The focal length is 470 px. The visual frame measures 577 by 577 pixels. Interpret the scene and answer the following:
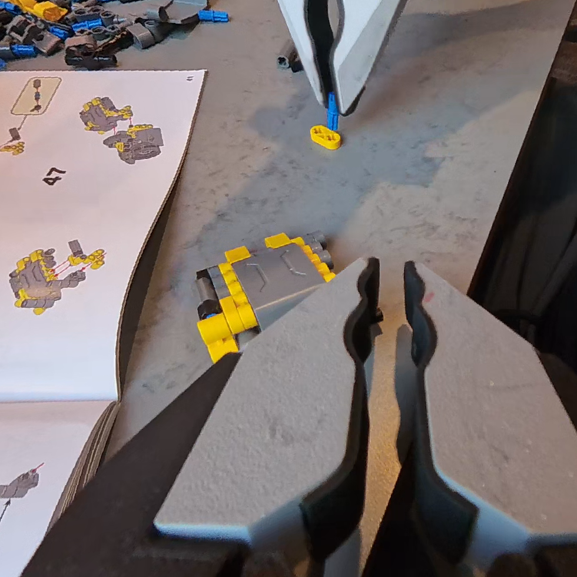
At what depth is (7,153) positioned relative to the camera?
24.7 centimetres

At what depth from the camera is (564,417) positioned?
0.071 metres

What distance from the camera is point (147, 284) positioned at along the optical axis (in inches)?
7.71

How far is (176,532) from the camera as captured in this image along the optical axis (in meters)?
0.067

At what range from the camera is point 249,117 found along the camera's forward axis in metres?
0.244

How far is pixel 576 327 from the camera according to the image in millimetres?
203

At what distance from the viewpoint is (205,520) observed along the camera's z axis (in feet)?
0.223

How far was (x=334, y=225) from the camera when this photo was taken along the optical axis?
0.649 feet

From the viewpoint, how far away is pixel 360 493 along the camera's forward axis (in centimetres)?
7.6
